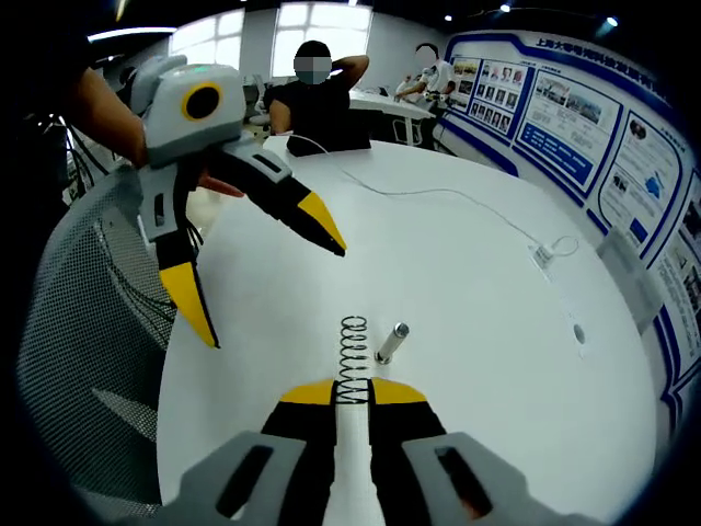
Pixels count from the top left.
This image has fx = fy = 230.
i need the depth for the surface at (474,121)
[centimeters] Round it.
253 centimeters
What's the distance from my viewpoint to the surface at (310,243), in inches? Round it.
12 inches
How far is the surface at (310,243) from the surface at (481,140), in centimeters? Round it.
340 centimeters
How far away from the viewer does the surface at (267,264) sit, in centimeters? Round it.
26 centimeters
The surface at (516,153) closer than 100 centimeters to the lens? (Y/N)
N
